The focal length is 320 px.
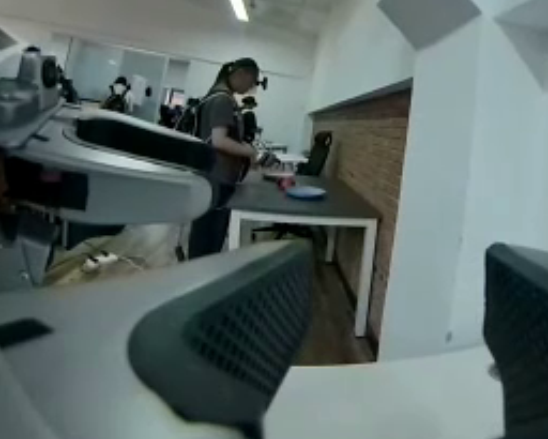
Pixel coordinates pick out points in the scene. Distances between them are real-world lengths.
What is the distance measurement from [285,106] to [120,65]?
2.63 meters

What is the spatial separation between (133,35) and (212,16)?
1.27m

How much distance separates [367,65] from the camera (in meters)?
1.79

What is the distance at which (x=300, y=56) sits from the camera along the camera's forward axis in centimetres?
458.8

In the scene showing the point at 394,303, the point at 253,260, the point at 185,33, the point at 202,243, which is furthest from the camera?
the point at 185,33

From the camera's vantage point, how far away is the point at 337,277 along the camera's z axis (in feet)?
8.99

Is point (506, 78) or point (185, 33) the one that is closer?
point (506, 78)

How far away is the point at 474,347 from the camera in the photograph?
0.62 metres

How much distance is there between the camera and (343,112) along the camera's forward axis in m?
3.03

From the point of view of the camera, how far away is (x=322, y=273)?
282.7 centimetres

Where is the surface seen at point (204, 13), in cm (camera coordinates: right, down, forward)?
(-127.5, -294.5, 448.3)

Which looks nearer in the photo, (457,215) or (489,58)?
(489,58)

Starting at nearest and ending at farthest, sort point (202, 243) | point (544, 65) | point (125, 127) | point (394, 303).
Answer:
point (125, 127) → point (544, 65) → point (394, 303) → point (202, 243)

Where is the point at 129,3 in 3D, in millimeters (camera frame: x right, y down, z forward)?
(-2520, -3017, 4478)

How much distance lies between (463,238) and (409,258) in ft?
0.97

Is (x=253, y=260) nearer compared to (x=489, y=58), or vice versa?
(x=253, y=260)

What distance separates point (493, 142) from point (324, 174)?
285.2cm

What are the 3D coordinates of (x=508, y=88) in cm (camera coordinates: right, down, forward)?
(48.9, -24.9, 52.4)

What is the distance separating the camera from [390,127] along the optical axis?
5.540 feet

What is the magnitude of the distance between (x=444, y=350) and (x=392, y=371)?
192 mm

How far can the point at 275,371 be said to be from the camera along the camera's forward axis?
0.319ft

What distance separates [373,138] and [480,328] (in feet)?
5.20

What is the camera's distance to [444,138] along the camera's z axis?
0.70 metres
